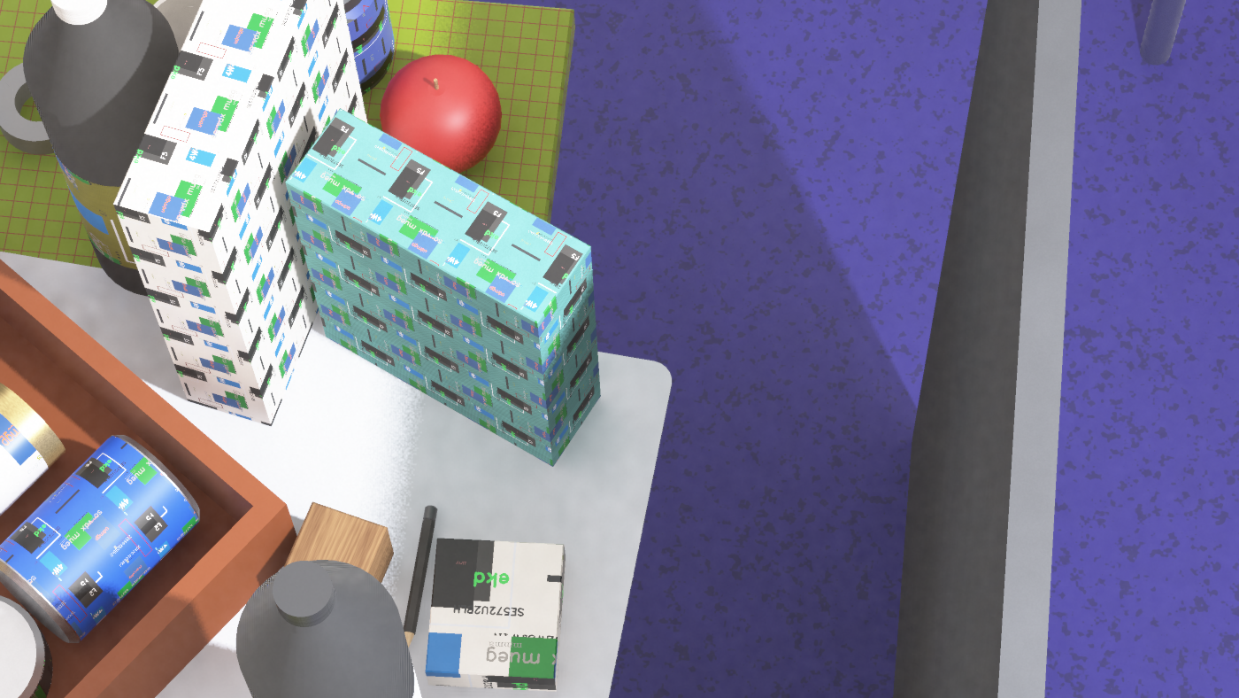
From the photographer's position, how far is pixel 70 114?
5.793 ft

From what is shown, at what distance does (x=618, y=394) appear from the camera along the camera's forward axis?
1.947 metres

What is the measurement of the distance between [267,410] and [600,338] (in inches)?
33.63

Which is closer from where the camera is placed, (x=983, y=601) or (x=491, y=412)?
(x=983, y=601)

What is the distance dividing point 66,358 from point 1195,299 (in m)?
1.192

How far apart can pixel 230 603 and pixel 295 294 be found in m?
0.192

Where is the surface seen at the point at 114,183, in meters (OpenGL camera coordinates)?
(-0.297, 0.097, -1.835)

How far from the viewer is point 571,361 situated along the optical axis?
1.838 metres

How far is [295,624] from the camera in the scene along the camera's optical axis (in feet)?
5.169

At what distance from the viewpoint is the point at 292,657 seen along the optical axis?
62.94 inches

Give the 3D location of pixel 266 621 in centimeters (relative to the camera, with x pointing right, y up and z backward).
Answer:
(-18.1, -14.0, -160.4)

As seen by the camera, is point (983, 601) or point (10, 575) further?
point (10, 575)

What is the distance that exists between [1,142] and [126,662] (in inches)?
15.93

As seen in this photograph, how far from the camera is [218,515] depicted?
191.7cm

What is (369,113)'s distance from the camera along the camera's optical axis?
2032 mm

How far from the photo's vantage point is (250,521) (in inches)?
72.34

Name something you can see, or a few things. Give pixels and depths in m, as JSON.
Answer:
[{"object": "box", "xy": [449, 285], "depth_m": 1.760}, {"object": "bottle", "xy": [324, 636], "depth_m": 1.590}]
